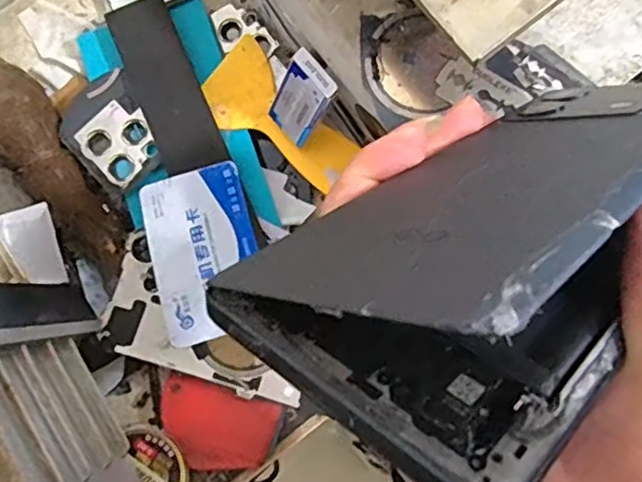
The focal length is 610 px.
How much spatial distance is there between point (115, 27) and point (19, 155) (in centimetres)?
8.5

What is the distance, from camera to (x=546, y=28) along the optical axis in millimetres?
260

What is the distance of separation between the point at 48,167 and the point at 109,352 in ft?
0.333

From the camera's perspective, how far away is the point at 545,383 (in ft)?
0.378

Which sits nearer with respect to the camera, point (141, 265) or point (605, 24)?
point (605, 24)

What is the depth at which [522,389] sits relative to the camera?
0.374 feet

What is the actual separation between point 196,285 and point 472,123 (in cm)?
17.9

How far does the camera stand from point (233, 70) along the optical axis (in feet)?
1.096

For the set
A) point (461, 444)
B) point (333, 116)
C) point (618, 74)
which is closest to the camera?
point (461, 444)

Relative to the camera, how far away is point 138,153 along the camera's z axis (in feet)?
1.095

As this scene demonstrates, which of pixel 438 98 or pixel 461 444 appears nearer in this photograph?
pixel 461 444

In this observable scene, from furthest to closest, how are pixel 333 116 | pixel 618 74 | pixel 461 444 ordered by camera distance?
pixel 333 116 > pixel 618 74 > pixel 461 444

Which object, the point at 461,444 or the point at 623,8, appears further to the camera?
the point at 623,8

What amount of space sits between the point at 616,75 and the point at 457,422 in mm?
210

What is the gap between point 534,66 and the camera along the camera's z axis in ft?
0.850

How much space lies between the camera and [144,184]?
333 mm

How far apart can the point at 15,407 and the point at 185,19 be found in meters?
0.217

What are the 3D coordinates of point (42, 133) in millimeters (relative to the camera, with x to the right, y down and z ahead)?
(-149, -58, 334)

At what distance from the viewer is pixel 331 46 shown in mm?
272

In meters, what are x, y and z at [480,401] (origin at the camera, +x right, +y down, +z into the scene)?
(0.029, 0.028, 0.112)

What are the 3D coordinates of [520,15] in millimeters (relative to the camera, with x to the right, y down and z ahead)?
(72, -81, 209)

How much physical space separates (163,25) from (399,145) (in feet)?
0.706

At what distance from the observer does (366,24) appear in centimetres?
26.9
